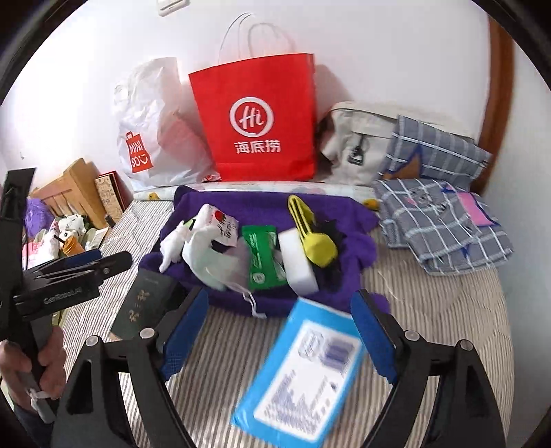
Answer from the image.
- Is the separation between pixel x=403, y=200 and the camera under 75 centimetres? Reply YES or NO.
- YES
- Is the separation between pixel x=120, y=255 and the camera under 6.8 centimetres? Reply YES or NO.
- NO
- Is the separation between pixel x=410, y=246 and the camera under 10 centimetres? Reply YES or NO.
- NO
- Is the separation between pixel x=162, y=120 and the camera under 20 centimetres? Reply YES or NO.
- NO
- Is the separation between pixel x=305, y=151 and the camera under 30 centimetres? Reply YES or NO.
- NO
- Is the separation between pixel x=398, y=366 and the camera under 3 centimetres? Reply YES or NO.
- NO
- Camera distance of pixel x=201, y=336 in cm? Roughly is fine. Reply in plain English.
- 26 centimetres or so.
